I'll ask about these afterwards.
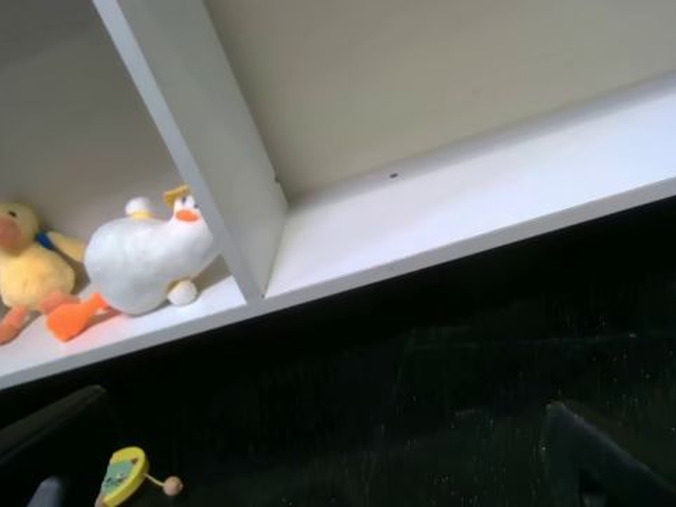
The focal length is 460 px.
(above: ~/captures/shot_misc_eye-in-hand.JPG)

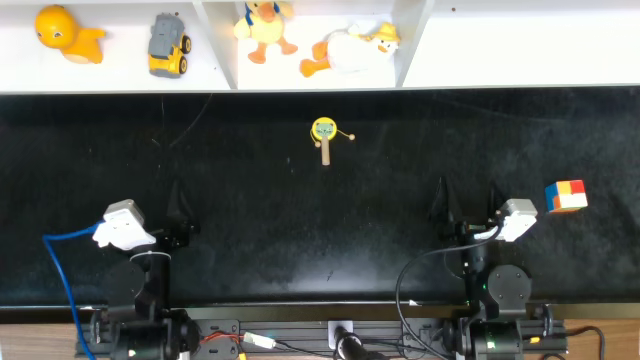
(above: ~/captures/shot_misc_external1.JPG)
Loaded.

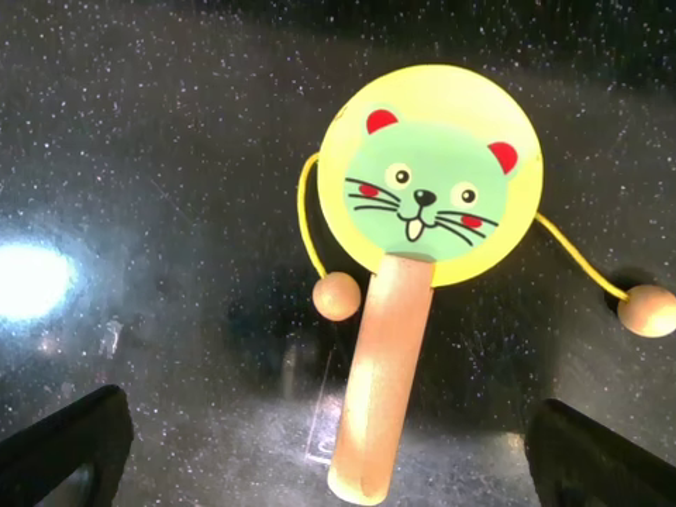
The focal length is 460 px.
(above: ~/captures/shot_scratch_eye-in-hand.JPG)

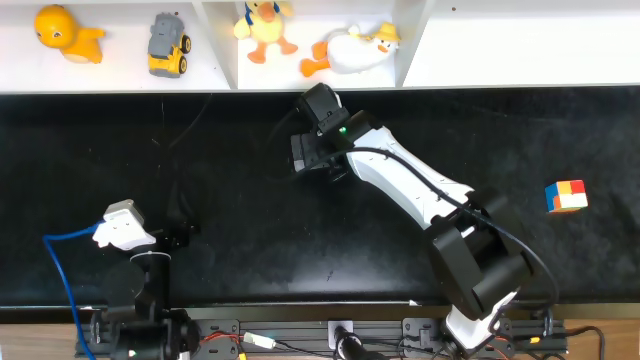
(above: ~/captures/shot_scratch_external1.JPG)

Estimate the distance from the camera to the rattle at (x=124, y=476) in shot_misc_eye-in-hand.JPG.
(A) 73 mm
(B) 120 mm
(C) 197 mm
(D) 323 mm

D

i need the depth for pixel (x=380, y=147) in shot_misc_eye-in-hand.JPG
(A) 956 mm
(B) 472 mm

B

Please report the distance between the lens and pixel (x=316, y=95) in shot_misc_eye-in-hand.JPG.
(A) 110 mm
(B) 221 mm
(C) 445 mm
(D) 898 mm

C

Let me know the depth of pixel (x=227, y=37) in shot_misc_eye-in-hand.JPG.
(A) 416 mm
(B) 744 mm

A

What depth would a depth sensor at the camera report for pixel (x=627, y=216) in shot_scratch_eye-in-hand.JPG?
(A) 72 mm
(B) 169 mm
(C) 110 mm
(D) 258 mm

C

